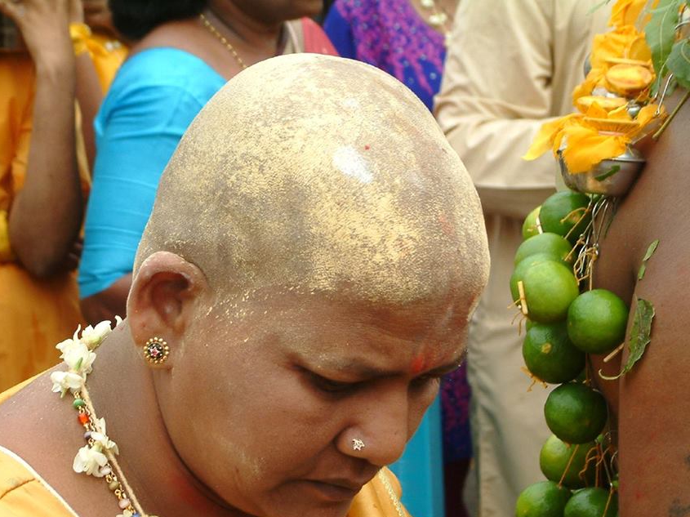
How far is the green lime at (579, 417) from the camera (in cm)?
220.7
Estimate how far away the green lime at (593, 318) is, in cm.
202.9
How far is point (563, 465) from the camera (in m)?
2.42
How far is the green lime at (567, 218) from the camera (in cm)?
234.2
